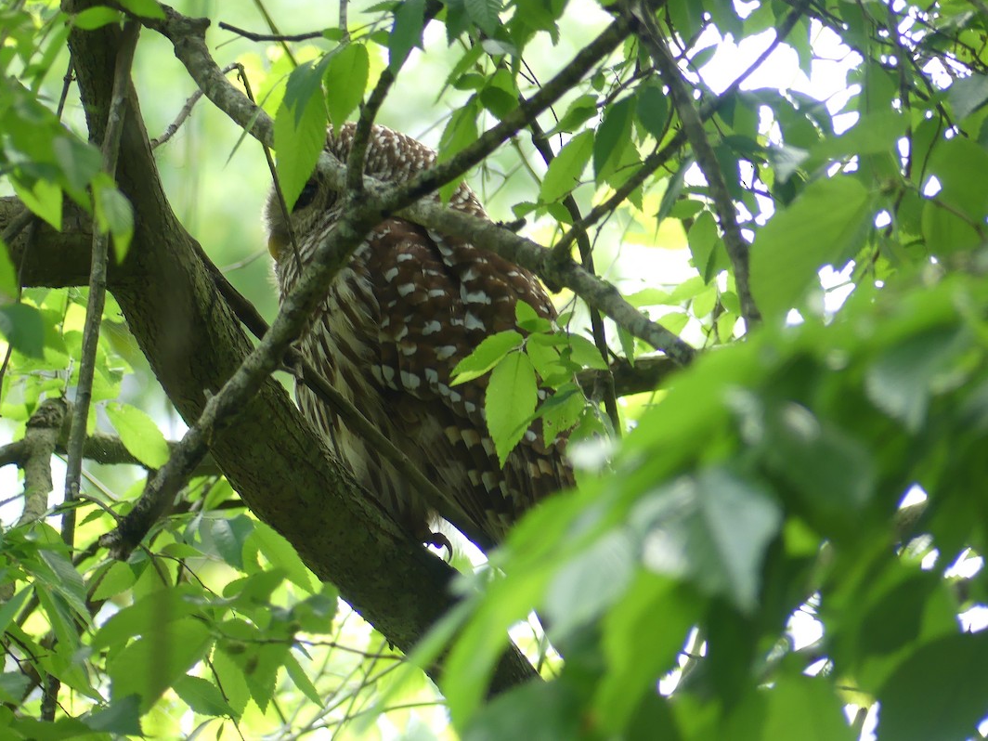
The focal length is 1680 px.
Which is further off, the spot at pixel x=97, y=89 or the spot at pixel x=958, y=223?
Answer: The more distant is the spot at pixel x=97, y=89.
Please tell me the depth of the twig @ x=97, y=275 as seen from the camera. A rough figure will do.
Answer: The twig @ x=97, y=275 sits about 1.4 metres away.
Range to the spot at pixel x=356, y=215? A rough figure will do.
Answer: Approximately 1.4 metres.
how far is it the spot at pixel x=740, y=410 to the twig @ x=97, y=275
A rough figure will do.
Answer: 0.7 metres or so.
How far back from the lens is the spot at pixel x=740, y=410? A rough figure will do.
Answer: Depth: 0.9 metres.
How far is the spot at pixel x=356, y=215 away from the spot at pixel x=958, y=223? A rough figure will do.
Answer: 0.5 metres or so.
